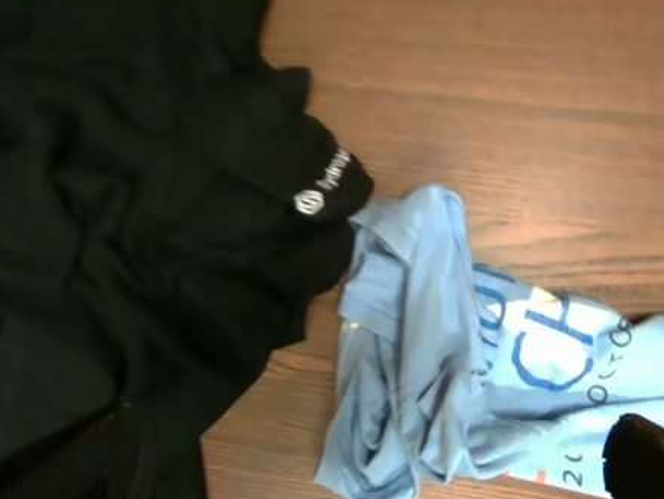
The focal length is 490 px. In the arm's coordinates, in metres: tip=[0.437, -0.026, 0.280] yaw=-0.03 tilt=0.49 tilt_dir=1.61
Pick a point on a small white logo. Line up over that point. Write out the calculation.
Small white logo: pixel (328, 182)
Going straight down, the gripper lands at: (388, 316)
Offset right in the picture ≈ -0.043 m
Offset up in the picture ≈ 0.095 m
Picture right, in the arm's axes = (cos(yaw), sin(yaw)) = (cos(-0.03), sin(-0.03)) = (1.000, -0.030)
Picture up, in the arm's axes = (-sin(yaw), cos(yaw)) = (0.030, 1.000)
Move = offset right × picture right + offset up × picture up = -0.043 × (1.000, -0.030) + 0.095 × (0.030, 1.000) = (-0.040, 0.096) m
Goal = tip + move = (0.437, -0.026) + (-0.040, 0.096) = (0.397, 0.070) m
Distance to move = √((-0.040)² + 0.096²) = 0.104 m
Lined up before the move (within 0.02 m)? 0.104 ≥ 0.02, so no
